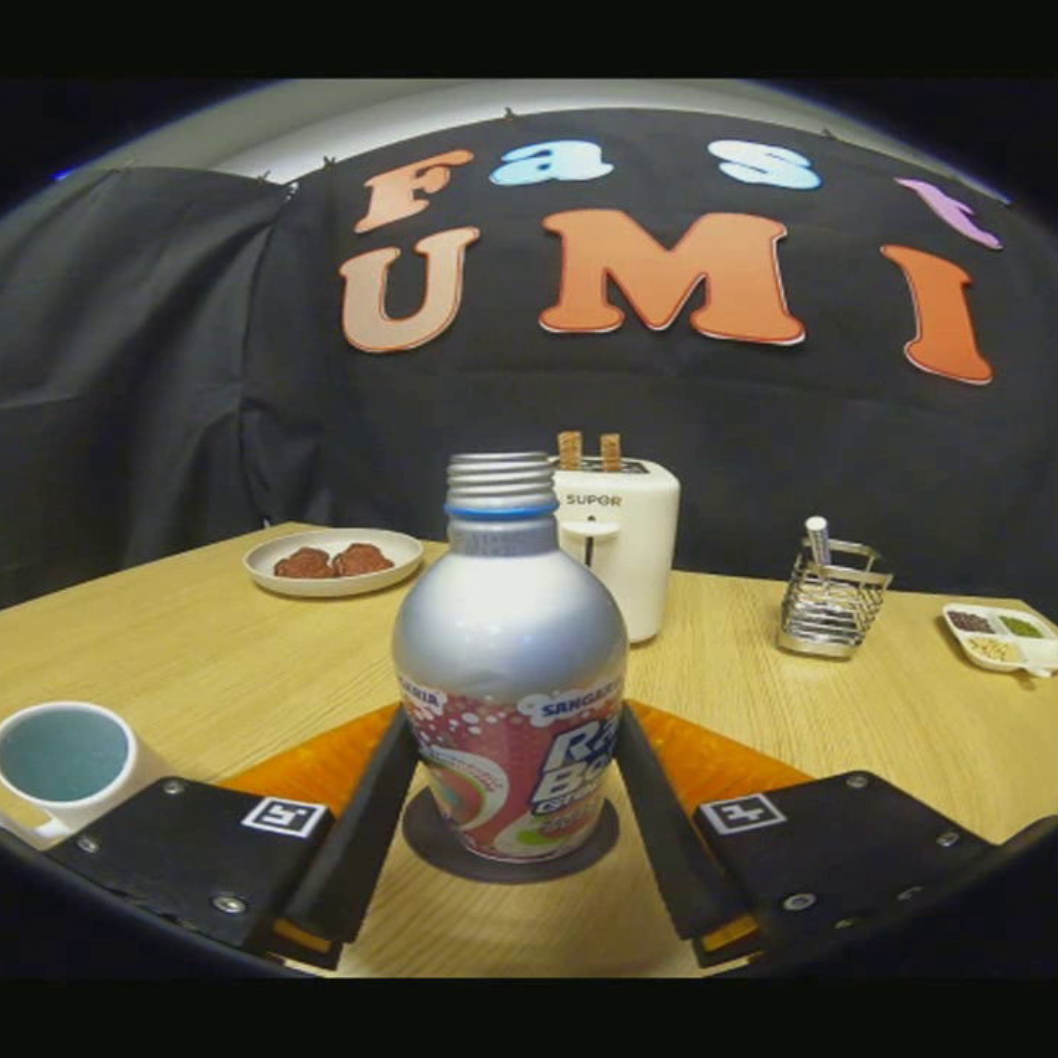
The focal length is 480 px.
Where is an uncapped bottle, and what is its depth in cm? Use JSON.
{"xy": [510, 669], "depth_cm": 10.2}
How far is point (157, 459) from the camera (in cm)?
69.6
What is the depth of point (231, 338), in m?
0.73
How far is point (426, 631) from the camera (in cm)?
11.1
